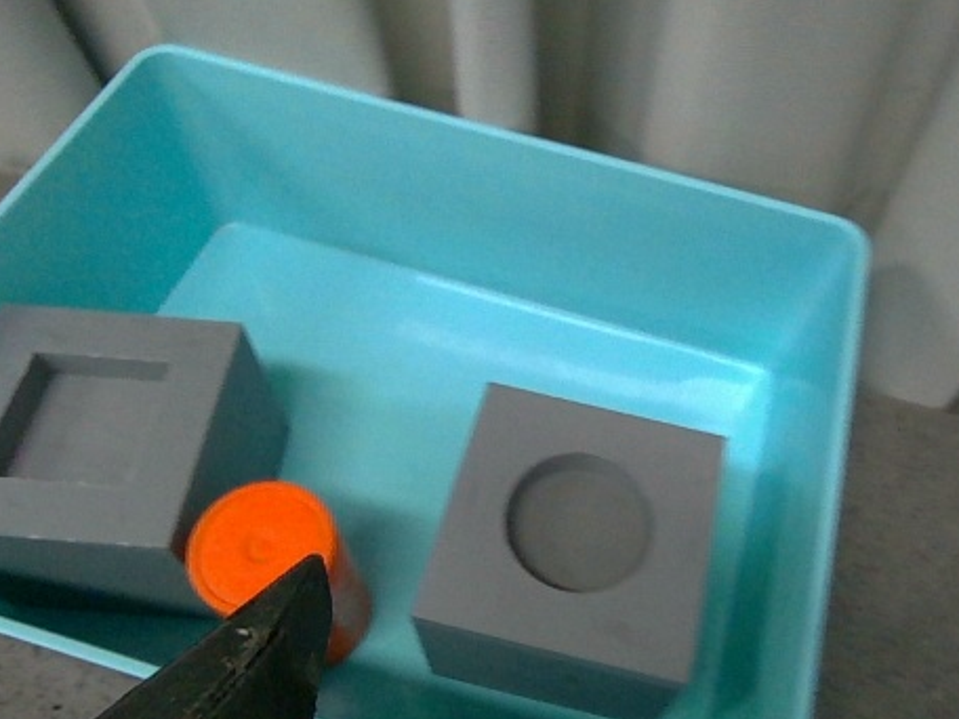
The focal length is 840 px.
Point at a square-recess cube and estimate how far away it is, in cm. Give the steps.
Pixel: (89, 432)
Opposite edges: (73, 587), (126, 314)
Span in pixels = √((126 - 73)² + (587 - 314)²) = 278 px
Real span ≈ 9.9 cm
Depth = focal length · real span / span in pixels = 840 · 9.9 / 278 = 29.9 cm
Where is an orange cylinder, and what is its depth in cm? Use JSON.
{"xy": [266, 526], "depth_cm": 27.0}
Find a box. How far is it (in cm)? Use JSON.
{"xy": [406, 259], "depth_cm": 42.1}
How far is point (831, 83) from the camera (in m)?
0.316
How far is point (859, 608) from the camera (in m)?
0.356
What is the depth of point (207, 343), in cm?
30.4
